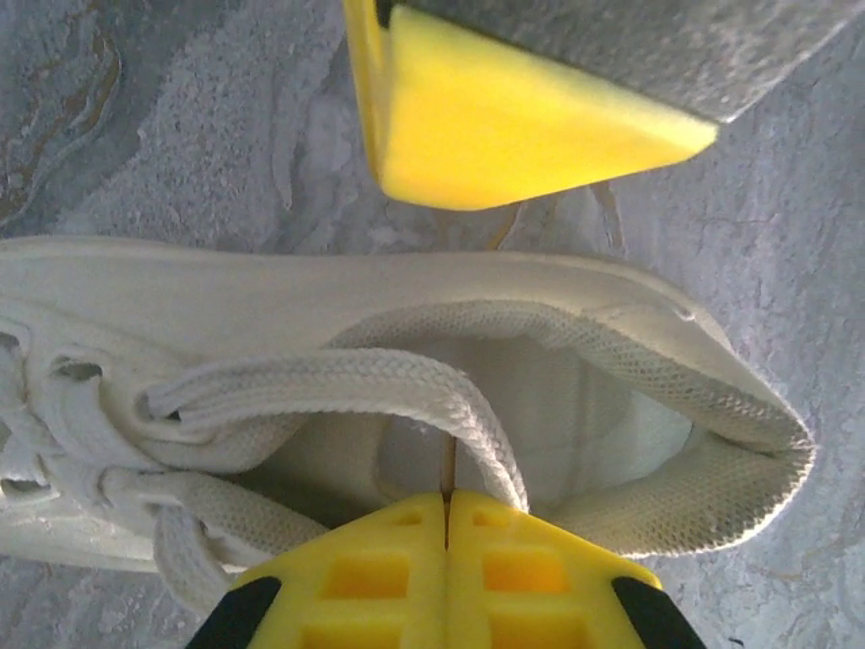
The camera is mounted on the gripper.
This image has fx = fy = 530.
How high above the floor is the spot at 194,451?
0.083 m
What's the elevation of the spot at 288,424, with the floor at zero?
0.085 m
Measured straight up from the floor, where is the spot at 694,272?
0.000 m
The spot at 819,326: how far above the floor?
0.000 m
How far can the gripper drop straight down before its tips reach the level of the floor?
0.081 m
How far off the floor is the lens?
0.172 m
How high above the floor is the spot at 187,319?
0.063 m
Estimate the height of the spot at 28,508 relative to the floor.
0.048 m
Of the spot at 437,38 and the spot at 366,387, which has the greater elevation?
The spot at 437,38
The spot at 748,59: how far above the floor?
0.123 m
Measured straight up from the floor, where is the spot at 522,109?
0.124 m
